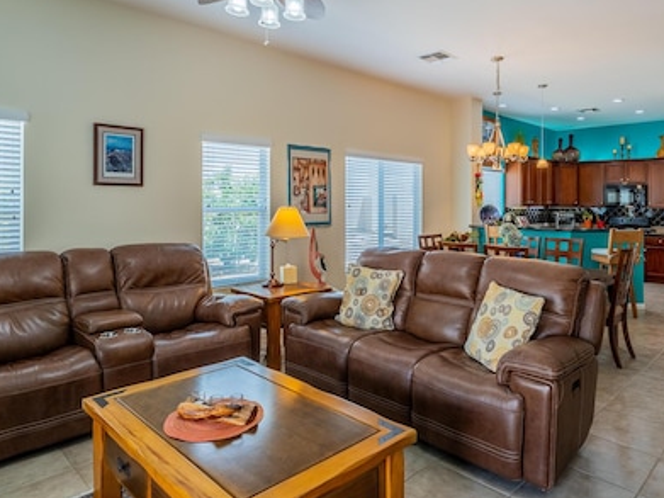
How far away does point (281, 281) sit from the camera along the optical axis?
4.93m

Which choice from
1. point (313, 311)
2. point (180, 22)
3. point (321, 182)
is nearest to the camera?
point (313, 311)

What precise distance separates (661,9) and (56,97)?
4.83 m

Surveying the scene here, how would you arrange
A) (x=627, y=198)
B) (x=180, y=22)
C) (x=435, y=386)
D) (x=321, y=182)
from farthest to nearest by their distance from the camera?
1. (x=627, y=198)
2. (x=321, y=182)
3. (x=180, y=22)
4. (x=435, y=386)

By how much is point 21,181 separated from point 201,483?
3.27 m

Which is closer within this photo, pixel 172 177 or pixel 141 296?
pixel 141 296

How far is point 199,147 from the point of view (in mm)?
4830

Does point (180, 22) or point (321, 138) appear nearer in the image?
point (180, 22)

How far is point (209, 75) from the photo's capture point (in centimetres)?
486

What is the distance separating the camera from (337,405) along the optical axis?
7.11ft

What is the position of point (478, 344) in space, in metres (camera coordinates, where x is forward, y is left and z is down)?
(2.81, -0.86, 0.56)

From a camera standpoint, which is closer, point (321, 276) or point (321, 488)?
point (321, 488)

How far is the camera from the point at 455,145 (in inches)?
287

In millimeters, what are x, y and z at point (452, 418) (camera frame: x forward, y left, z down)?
(2548, -643, 900)

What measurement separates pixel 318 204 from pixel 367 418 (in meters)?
3.86

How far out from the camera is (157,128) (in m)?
4.58

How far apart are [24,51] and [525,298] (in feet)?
12.9

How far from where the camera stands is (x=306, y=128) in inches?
220

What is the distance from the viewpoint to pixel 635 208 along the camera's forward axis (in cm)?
909

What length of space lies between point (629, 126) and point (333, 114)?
677cm

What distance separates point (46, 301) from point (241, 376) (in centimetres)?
175

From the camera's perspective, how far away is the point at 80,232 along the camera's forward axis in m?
4.23

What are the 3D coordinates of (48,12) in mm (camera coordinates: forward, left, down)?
(4045, 2078, -1749)
